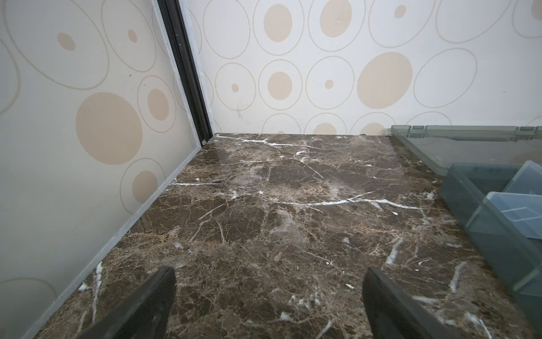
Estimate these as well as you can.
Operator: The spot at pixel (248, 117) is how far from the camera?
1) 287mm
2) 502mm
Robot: 2)
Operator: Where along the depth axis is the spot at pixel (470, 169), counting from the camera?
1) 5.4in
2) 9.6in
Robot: 2)
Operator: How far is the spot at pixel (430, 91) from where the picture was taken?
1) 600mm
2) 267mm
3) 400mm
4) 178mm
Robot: 3)
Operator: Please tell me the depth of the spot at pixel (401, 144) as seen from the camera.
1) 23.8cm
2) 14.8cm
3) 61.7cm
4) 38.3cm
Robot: 4)
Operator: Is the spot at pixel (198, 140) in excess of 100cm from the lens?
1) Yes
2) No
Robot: 2)
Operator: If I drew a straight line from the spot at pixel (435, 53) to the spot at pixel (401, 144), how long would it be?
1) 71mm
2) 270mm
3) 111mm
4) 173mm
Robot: 4)
